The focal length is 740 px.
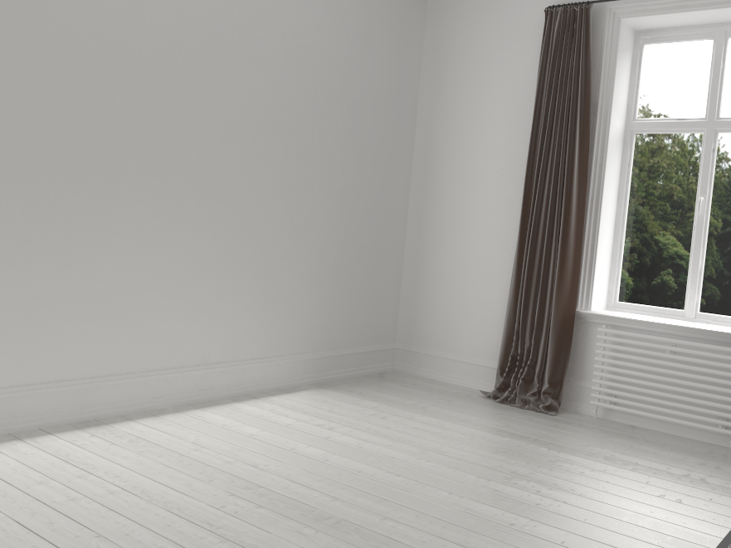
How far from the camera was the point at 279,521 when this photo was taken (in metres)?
2.70

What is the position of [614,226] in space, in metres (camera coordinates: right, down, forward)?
(1.72, -0.33, 5.04)

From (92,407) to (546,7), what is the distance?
3.86 meters

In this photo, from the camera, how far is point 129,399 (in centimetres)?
395

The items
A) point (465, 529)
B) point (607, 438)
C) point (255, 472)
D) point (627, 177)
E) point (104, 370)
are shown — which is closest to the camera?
point (465, 529)

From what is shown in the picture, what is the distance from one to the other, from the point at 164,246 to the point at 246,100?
1012mm

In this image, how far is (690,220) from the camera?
4772 millimetres

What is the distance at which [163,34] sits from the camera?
3874 millimetres

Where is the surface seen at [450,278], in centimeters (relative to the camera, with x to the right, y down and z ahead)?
(64, 3, 551)

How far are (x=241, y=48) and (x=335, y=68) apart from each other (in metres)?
0.83

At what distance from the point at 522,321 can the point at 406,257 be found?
1.17m

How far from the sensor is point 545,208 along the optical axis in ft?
16.1

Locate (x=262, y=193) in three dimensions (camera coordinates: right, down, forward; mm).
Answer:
(-631, -495, 4539)

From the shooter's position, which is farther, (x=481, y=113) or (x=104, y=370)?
(x=481, y=113)

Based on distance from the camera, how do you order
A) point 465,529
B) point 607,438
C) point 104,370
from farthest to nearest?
point 607,438 → point 104,370 → point 465,529

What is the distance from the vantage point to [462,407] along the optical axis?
4.73m

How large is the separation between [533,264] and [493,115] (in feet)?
3.81

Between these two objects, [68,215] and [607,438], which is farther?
[607,438]

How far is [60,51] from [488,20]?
121 inches

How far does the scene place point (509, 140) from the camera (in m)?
5.21

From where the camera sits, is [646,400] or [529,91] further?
[529,91]

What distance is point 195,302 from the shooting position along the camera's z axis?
423cm

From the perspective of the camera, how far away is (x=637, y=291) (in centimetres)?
499
